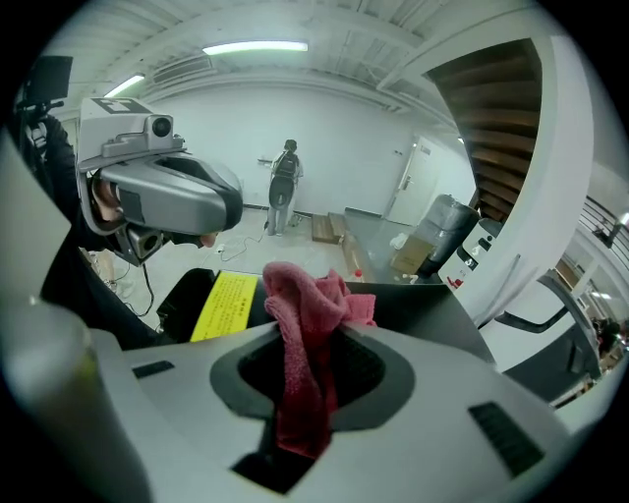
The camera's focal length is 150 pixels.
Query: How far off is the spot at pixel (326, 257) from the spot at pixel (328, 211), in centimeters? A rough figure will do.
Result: ~140 centimeters
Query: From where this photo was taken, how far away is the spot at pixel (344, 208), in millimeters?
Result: Depth: 3243 millimeters.
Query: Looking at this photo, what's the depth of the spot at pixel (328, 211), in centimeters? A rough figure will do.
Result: Around 328 centimeters.
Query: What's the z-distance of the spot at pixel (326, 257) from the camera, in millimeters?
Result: Looks like 2286 millimeters.
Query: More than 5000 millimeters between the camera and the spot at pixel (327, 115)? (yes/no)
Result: No.
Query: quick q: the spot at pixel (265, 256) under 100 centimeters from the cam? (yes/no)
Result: No.
